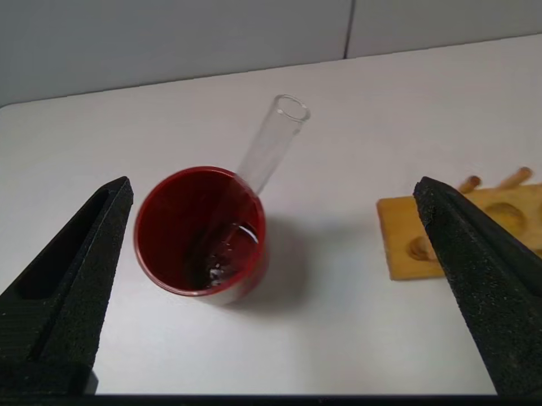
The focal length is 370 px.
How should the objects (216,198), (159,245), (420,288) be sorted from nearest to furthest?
(159,245) < (216,198) < (420,288)

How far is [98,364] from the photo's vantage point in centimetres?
28.0

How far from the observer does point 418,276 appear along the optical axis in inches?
11.06

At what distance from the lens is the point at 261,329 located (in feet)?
0.929

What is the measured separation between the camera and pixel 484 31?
1.164 feet

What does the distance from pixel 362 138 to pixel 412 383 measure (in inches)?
7.88

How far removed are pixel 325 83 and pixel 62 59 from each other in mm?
254

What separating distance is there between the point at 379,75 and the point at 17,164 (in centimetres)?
37.6

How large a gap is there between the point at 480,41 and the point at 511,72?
43 millimetres

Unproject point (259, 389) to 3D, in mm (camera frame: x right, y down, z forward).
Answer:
(-8, 137, 268)

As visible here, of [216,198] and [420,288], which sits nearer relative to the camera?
[216,198]

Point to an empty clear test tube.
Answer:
[275,136]

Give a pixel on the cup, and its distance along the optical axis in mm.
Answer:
(200, 230), 298 mm

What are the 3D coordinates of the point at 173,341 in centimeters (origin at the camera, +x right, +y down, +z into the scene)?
(-7.8, 11.0, 28.3)

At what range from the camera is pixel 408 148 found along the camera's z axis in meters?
0.331

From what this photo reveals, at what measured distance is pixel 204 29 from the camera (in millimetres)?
315

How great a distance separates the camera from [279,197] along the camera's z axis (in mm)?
322

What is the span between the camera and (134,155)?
348 millimetres

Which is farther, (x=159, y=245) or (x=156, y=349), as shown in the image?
(x=156, y=349)
